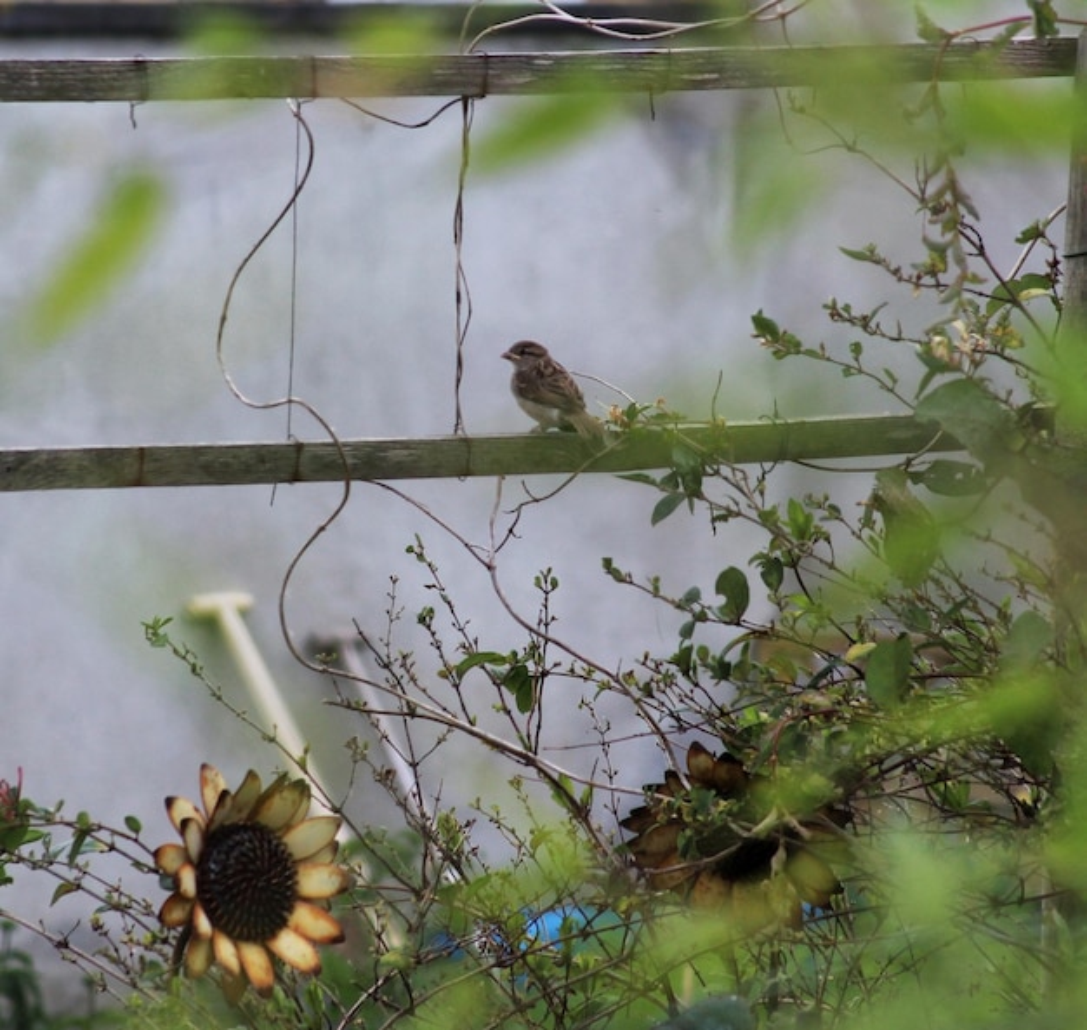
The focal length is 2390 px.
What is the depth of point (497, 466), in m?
1.891
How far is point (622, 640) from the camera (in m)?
3.245
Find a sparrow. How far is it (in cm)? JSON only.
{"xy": [549, 391], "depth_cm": 231.9}
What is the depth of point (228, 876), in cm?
157.0
